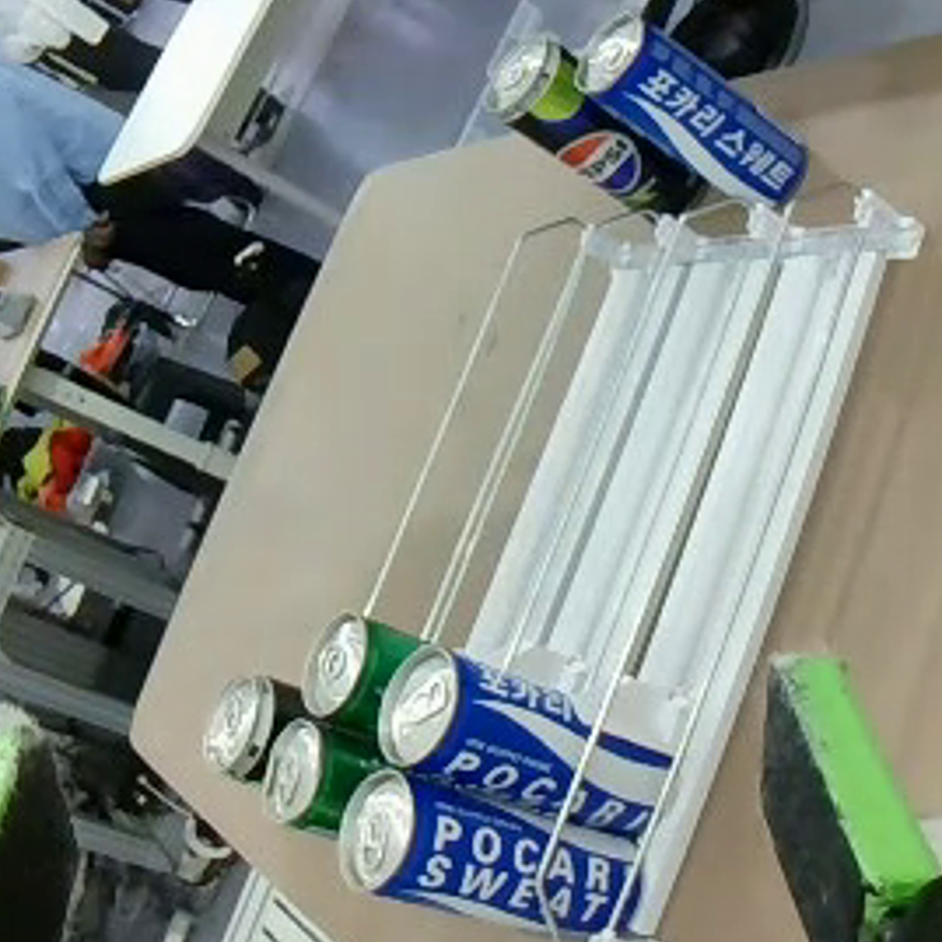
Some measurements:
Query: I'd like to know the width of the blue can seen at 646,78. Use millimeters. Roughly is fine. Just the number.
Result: 47
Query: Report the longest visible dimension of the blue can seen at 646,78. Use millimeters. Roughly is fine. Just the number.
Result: 137
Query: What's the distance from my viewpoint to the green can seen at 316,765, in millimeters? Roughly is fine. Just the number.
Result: 556
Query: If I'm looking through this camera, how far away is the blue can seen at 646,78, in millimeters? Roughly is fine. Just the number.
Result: 641
